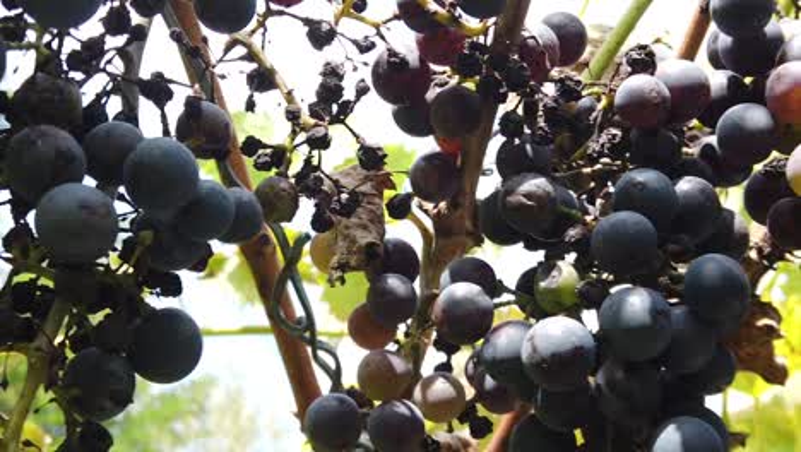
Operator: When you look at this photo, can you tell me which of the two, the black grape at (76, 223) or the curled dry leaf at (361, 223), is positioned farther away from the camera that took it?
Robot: The curled dry leaf
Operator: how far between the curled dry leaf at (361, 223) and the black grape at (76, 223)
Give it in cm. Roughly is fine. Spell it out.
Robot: Ten centimetres
